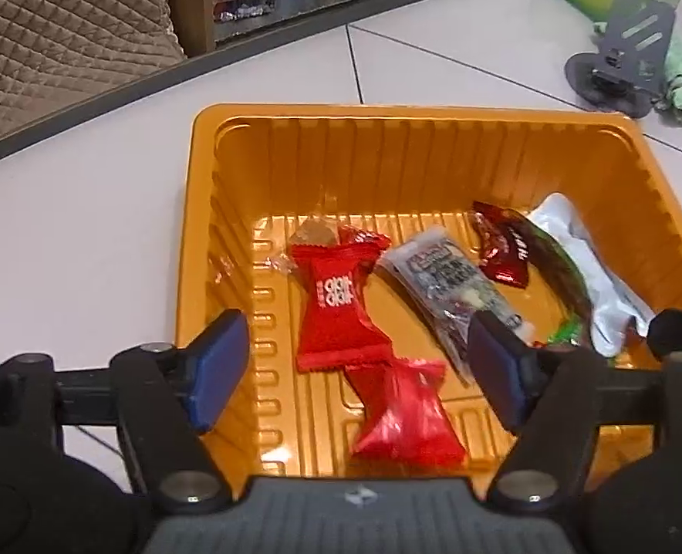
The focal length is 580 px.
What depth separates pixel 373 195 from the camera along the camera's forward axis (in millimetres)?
344

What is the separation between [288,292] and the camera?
319mm

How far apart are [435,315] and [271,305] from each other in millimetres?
88

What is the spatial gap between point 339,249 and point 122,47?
2.729 feet

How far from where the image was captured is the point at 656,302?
0.302 metres

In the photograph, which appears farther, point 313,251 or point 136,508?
point 313,251

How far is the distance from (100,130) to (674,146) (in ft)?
1.506

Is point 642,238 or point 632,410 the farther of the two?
point 642,238

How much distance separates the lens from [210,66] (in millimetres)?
415

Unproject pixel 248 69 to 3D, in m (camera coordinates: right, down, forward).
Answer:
(-0.072, -0.158, 0.419)

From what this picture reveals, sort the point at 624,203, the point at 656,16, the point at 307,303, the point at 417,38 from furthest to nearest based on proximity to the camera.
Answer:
1. the point at 417,38
2. the point at 656,16
3. the point at 624,203
4. the point at 307,303

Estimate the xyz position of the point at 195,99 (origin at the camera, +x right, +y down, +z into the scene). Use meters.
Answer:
(-0.107, -0.127, 0.395)

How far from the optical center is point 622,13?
38.9cm

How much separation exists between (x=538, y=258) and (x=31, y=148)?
1.141 ft

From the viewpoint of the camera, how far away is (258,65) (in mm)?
424

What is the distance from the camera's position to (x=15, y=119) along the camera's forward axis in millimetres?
834

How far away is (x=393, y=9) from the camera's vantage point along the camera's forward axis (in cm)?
48.1

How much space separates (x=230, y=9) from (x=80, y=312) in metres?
0.769

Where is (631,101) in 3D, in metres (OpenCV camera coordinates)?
(0.258, -0.148, 0.446)

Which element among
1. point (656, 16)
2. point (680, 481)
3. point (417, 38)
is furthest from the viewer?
point (417, 38)

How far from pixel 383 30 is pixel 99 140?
0.256 m

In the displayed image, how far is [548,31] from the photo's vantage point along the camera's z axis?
0.493 meters

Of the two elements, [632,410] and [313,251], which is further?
[313,251]
